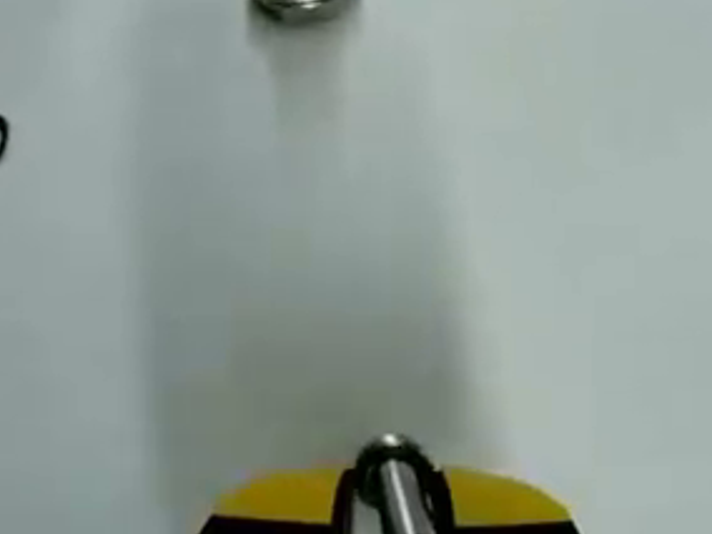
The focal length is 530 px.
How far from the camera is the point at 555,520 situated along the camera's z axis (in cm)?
8.3

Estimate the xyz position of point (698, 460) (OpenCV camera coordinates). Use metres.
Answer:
(0.104, 0.061, 0.132)

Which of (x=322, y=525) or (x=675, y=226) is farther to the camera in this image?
(x=675, y=226)

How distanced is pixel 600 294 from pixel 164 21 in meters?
0.15

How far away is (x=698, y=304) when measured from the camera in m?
0.14

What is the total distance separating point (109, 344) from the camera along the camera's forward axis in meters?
0.14

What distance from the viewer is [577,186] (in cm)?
14.2

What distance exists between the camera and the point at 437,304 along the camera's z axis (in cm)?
13.8

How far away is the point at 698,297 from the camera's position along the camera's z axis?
138mm

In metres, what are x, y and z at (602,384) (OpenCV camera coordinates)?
(0.068, 0.034, 0.135)

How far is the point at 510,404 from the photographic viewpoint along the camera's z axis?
0.14m

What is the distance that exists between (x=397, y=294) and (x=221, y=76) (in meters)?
0.08

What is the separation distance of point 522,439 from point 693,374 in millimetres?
58

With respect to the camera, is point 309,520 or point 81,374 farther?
point 81,374

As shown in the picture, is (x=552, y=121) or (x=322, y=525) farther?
(x=552, y=121)

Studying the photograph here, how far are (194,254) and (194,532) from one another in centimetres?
7.7

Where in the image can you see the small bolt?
(399, 515)

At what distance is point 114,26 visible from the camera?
14.8 centimetres
